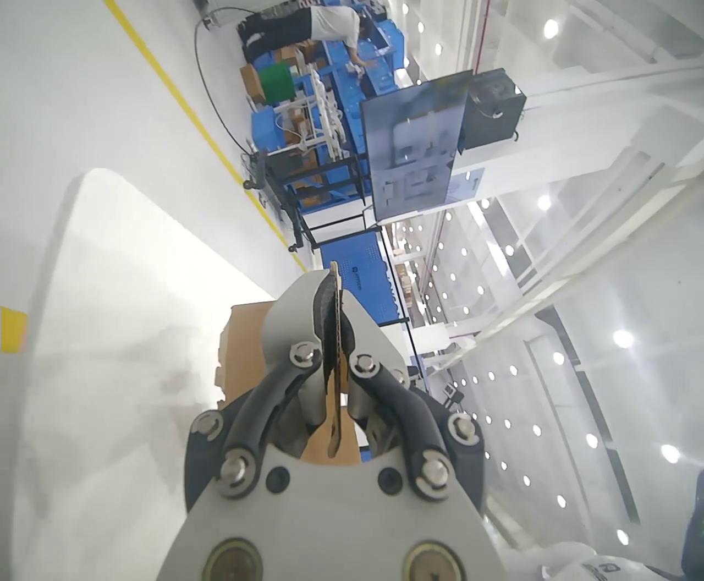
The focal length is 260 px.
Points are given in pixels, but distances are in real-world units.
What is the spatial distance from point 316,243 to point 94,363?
4234 millimetres

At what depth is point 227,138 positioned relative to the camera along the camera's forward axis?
1.95 m

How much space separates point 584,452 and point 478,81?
234.33 inches

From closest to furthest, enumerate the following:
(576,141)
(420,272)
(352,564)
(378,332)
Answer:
(352,564)
(378,332)
(576,141)
(420,272)

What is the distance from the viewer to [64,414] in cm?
14.0

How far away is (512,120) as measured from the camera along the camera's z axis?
285.8 centimetres

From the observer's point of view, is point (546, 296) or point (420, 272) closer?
point (546, 296)

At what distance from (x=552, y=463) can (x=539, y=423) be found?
30.09 inches

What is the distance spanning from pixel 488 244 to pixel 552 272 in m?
1.30

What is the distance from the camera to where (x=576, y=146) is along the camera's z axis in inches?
118.01

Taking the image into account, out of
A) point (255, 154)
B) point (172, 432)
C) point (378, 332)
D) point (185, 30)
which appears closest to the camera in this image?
point (378, 332)

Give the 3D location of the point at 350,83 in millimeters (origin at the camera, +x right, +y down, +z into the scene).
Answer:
(171, -2648, 3200)

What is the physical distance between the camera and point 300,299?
11.2cm

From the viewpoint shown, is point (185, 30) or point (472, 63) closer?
point (185, 30)

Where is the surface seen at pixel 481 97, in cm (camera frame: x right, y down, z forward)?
(157.5, -214.2, 272.5)

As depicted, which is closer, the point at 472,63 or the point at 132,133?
the point at 132,133

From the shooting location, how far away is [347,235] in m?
4.21

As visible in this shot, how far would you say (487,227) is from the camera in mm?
5275

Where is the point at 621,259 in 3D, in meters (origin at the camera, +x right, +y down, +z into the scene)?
(4.123, -0.510, 3.531)

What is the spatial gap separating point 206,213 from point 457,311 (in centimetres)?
639.1

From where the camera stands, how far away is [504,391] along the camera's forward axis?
608.1 cm

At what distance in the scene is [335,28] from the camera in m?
2.77

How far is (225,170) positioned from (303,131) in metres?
1.23
